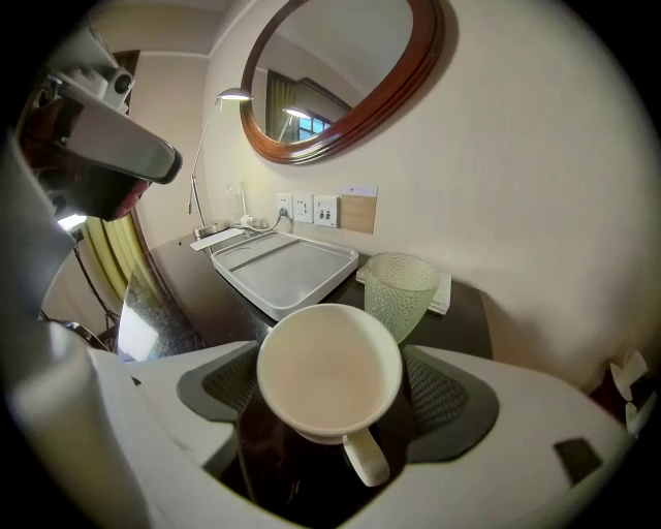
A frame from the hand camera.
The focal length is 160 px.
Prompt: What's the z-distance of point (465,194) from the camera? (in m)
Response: Depth: 0.234 metres.

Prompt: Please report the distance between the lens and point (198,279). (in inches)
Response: Estimated at 11.5 inches.

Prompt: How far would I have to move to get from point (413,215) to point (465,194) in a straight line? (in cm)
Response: Straight line: 11.6 centimetres.

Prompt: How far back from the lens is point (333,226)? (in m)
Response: Maybe 0.448 metres.

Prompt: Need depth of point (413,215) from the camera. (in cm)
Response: About 31.4 centimetres from the camera.

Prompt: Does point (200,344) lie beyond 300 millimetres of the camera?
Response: No

